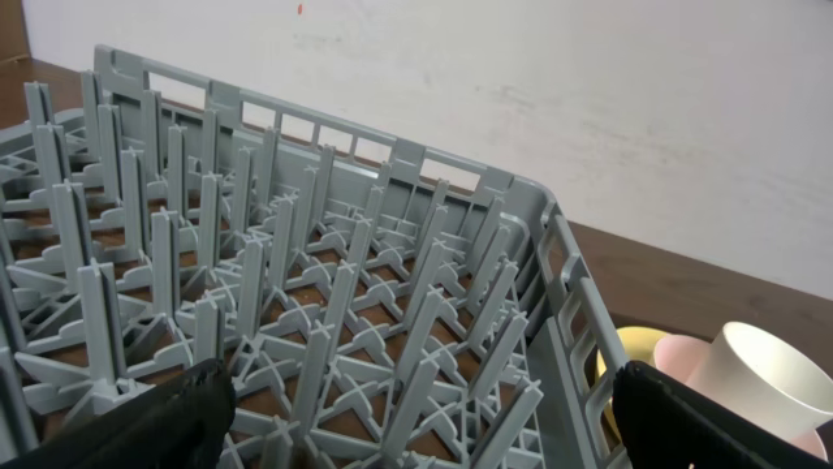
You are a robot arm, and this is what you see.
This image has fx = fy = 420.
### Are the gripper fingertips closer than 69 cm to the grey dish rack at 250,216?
yep

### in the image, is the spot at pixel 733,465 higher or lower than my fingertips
lower

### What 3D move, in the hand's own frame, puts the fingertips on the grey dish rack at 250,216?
left: 16.4 cm, down: 9.2 cm, forward: 30.6 cm

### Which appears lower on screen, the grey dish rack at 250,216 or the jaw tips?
the jaw tips

